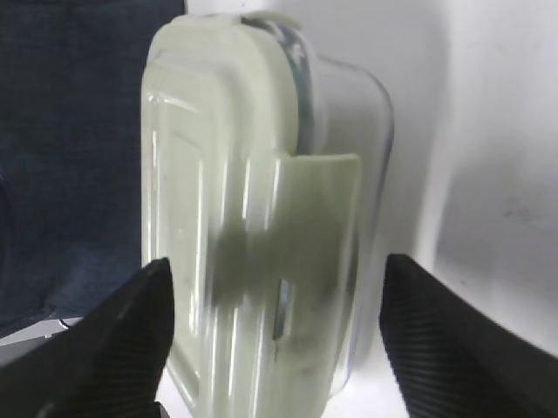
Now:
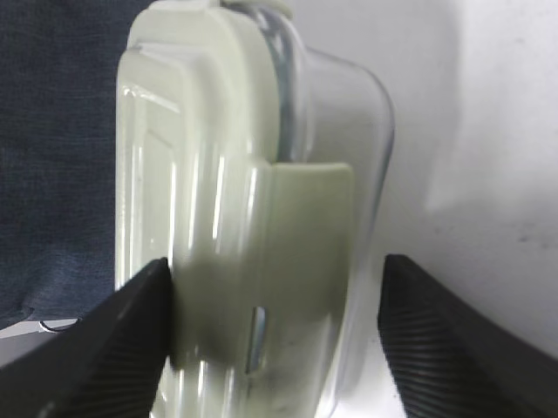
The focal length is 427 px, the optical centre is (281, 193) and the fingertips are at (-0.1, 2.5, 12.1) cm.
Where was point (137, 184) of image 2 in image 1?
[162, 181]
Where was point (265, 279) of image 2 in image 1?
[288, 256]
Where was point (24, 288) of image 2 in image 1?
[47, 286]
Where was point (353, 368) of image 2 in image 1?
[364, 340]
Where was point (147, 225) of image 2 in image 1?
[174, 218]
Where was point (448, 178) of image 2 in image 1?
[443, 166]
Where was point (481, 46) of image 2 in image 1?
[467, 47]
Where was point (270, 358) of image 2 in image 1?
[294, 325]
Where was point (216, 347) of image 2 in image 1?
[246, 318]
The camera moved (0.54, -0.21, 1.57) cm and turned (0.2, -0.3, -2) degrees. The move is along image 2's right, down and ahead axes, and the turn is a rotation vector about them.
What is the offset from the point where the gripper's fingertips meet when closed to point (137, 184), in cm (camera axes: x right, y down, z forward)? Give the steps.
Match in image 1: (162, 181)
Lens distortion: small
Without the rotation = (162, 181) rotated by (-0.2, 0.3, 2) degrees = (165, 178)
Parallax in x = 165 - 137 = 28 px
Pixels from centre = 165 - 281 = -116 px
Depth = (focal length * move right - pixels from centre * move ahead) / parallax = (427 * 0.54 - (-116) * 1.57) / 28 = (230.58 - (-182.12)) / 28 = 412.7 / 28 = 14.7 cm
Right of the camera = (x - centre x) * depth / focal length = (137 - 281) * 14.7 / 427 = -5.0 cm
Down from the camera = (y - centre y) * depth / focal length = (184 - 193) * 14.7 / 427 = -0.3 cm
Offset = (right, down, depth) - fingertips = (-5.0, -0.3, 14.7) - (-0.1, 2.5, 12.1) = (-4.9, -2.8, 2.6) cm
Is that point where the fingertips would close? no
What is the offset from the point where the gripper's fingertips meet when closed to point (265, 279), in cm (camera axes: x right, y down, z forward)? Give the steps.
Match in image 1: (288, 256)
Lens distortion: small
Without the rotation = (288, 256) rotated by (-0.2, 0.3, 2) degrees = (288, 258)
Parallax in x = 288 - 265 = 23 px
Pixels from centre = 288 - 281 = 7 px
Depth = (focal length * move right - pixels from centre * move ahead) / parallax = (427 * 0.54 - 7 * 1.57) / 23 = (230.58 - 10.99) / 23 = 219.59 / 23 = 9.5 cm
Right of the camera = (x - centre x) * depth / focal length = (265 - 281) * 9.5 / 427 = -0.4 cm
Down from the camera = (y - centre y) * depth / focal length = (279 - 193) * 9.5 / 427 = 1.9 cm
Offset = (right, down, depth) - fingertips = (-0.4, 1.9, 9.5) - (-0.1, 2.5, 12.1) = (-0.3, -0.6, -2.6) cm
Is that point where the fingertips would close? maybe
